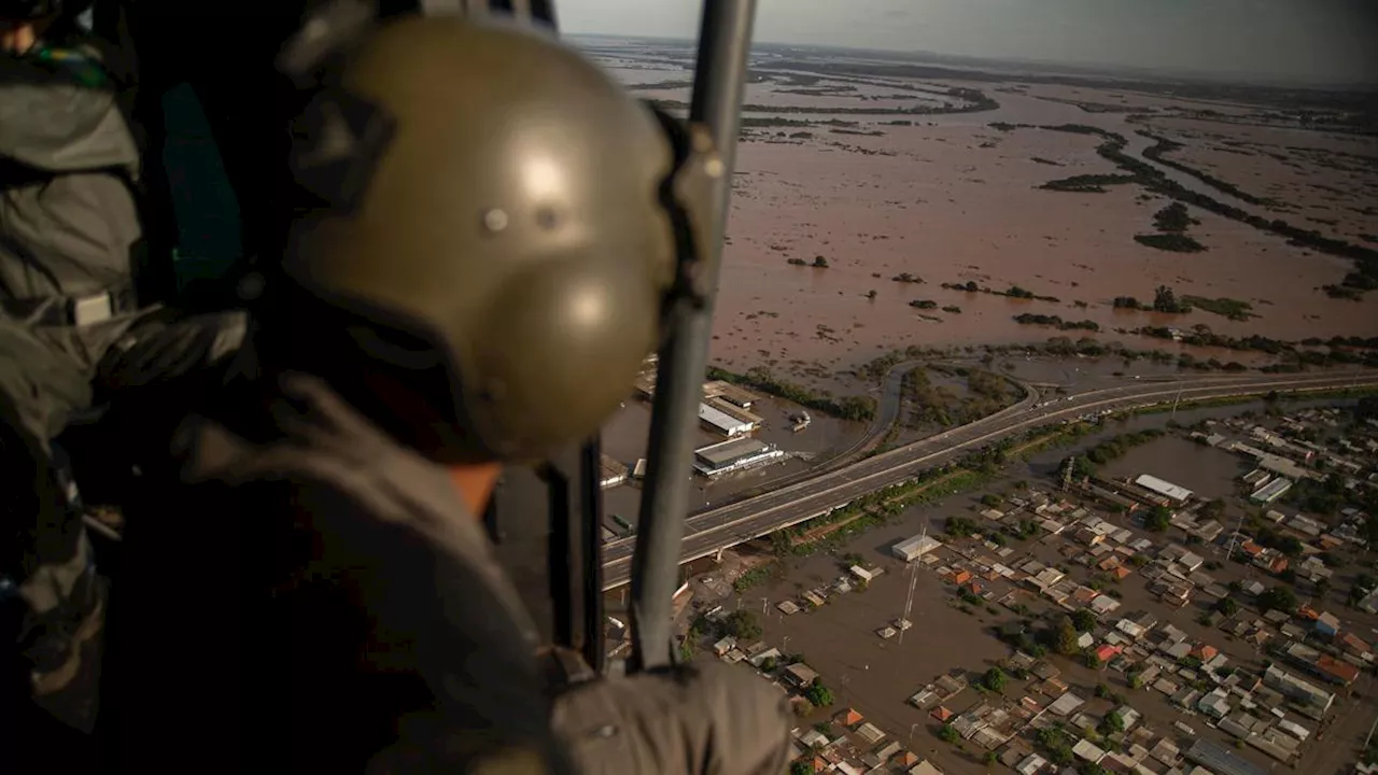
Operator: Report the depth value at the green flight helmet. I need it in millimeters. No need to be exact. Digits only.
Robot: 729
Operator: What is the distance between the camera and pixel (311, 137)? I need it in millimeters. No need to be exact. Digits only.
Robot: 731
Operator: Tell me by how much pixel (650, 569) is farther from the camera than pixel (487, 97). I need it in millimeters. No need to be exact. Digits only.
Robot: 119
Operator: Distance of pixel (381, 432) from camera < 1000 mm? (Y/N)
Robot: Y
Operator: What distance is there between the green flight helmet located at (503, 224) and pixel (650, 569)? I need it in millimeters. No need to be exact. Digits only.
Robot: 277
